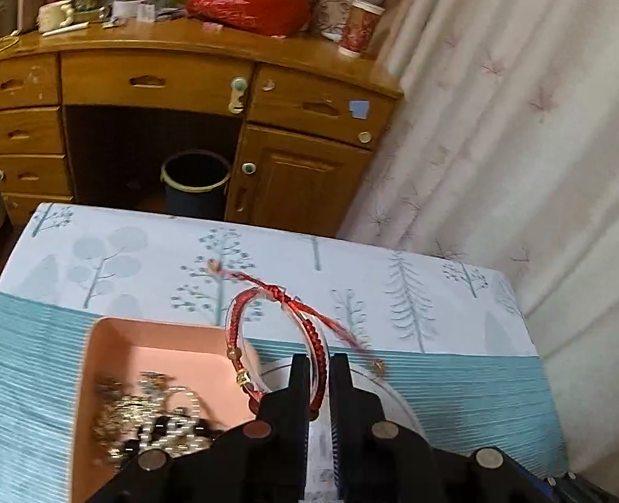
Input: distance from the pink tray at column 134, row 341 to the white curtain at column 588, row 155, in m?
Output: About 0.590 m apart.
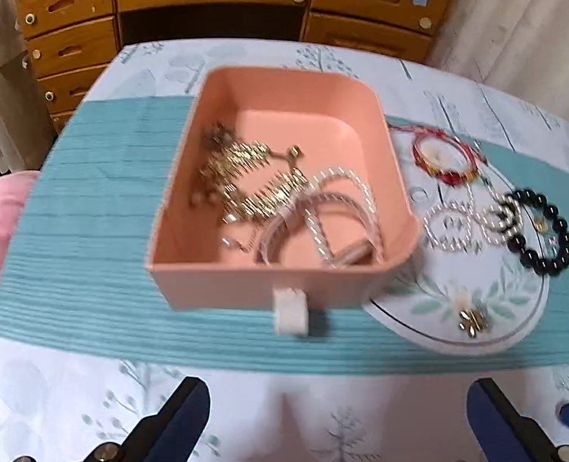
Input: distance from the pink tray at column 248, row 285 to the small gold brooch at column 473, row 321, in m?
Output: About 0.145 m apart.
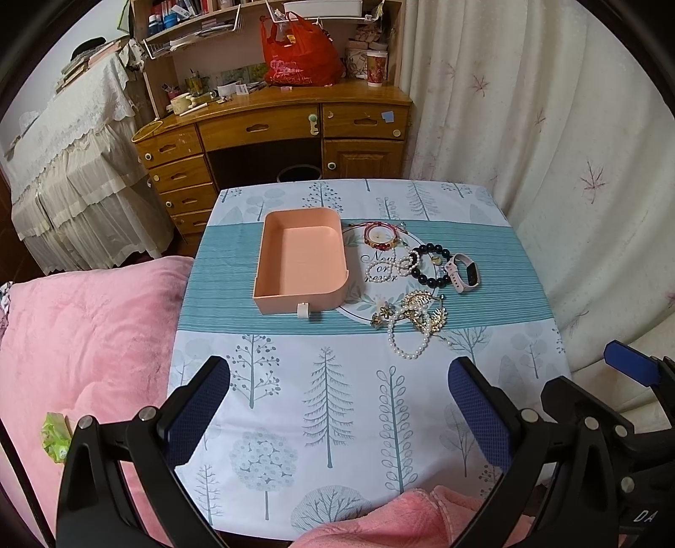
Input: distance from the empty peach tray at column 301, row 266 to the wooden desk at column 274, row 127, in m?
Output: About 0.737 m apart.
